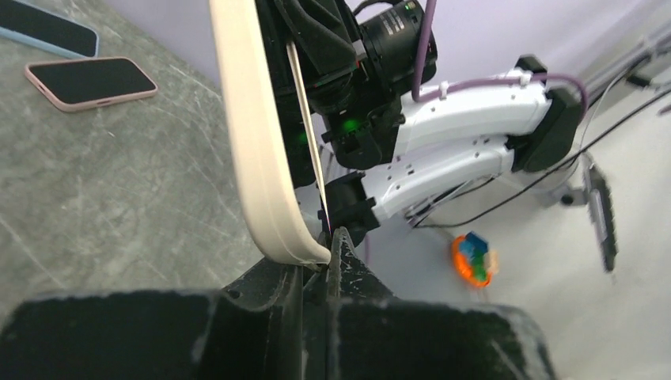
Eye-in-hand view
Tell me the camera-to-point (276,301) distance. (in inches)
approx. 2.8 inches
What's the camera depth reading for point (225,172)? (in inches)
approx. 21.2 inches
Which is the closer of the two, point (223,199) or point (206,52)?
point (223,199)
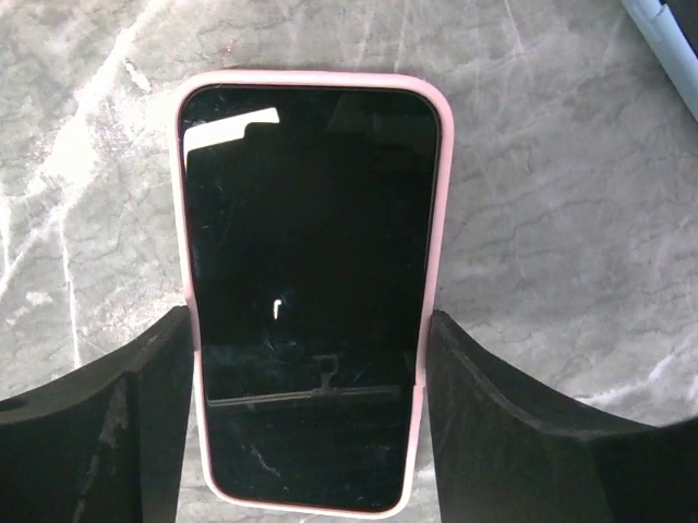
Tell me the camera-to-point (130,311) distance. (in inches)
approx. 6.2 inches
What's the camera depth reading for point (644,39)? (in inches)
approx. 4.8 inches
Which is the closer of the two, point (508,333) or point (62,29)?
point (62,29)
